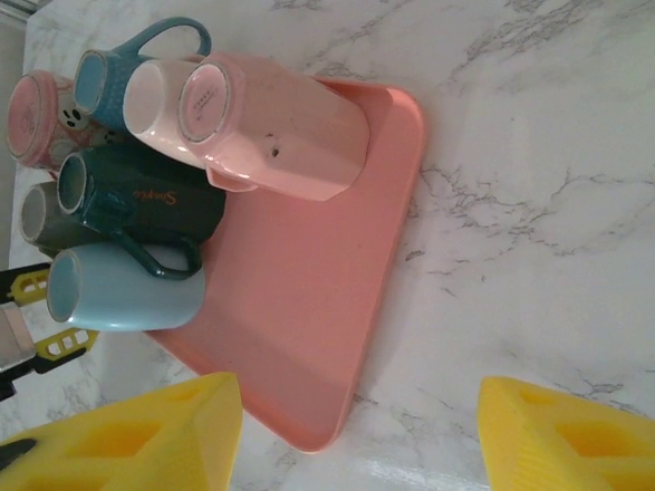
<question>Suppose a tracker confused the two and placed the pink mug at (263, 125) at the dark mug at (127, 192)'s location. In the image, is its error toward the right or left?</question>
<answer>left</answer>
<question>If something struck the dark mug at (127, 192) on its right as seen in the photo, would the dark mug at (127, 192) move toward the middle or the edge of the frame?</question>
<answer>the edge</answer>
